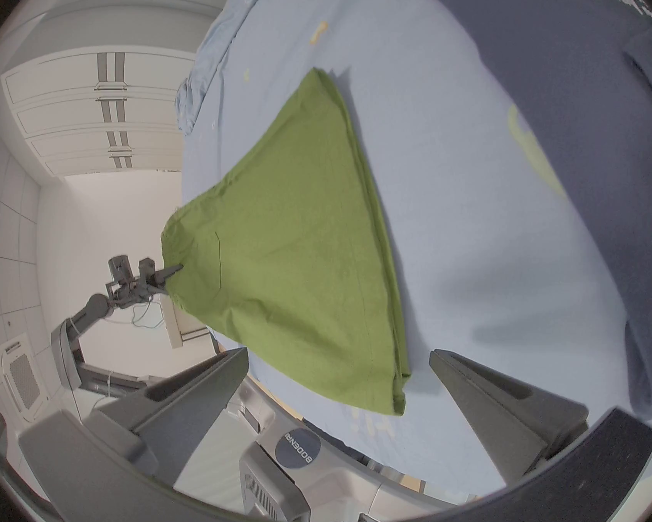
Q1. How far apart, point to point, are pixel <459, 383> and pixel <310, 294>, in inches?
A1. 4.9in

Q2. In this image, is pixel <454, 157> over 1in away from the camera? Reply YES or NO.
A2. YES

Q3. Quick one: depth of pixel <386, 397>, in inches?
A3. 4.7in

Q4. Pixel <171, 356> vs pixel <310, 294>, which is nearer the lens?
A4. pixel <310, 294>

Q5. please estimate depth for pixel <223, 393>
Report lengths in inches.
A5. 2.7in

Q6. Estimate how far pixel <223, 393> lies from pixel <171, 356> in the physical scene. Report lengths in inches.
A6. 146.9in

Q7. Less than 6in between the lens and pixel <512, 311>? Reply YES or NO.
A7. YES

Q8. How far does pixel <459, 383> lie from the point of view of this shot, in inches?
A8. 2.4in

